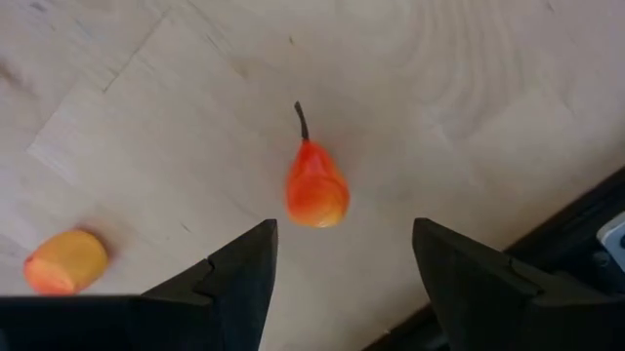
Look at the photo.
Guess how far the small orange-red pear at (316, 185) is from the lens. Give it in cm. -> 13.0
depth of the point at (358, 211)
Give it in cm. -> 16.0
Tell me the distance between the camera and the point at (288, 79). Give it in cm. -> 13.5
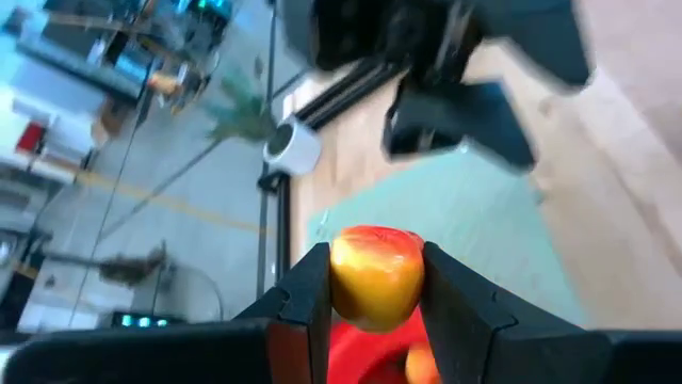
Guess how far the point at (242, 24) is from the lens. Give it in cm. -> 417.3
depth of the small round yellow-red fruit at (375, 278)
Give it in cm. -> 8.6
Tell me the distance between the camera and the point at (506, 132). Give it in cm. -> 15.9
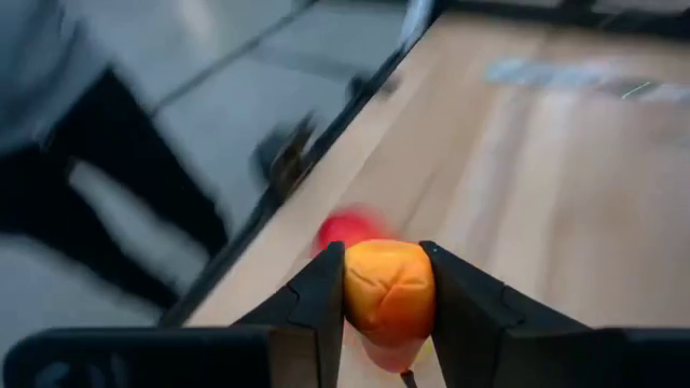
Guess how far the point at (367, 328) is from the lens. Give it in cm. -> 8.5
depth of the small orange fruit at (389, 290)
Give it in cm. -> 8.2
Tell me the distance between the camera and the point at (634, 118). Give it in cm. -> 36.2
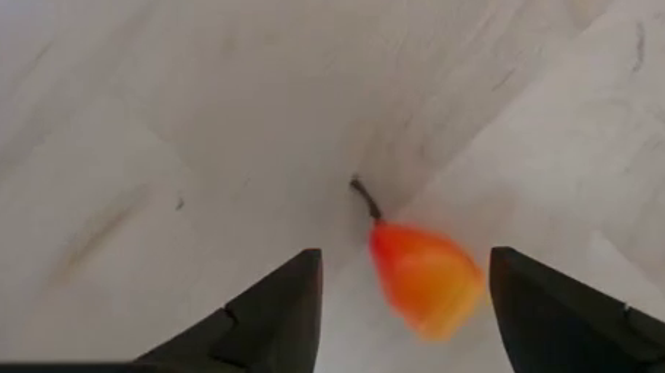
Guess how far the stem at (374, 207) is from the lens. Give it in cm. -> 14.9
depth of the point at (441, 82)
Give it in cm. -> 14.5
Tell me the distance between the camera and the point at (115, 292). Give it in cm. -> 16.3
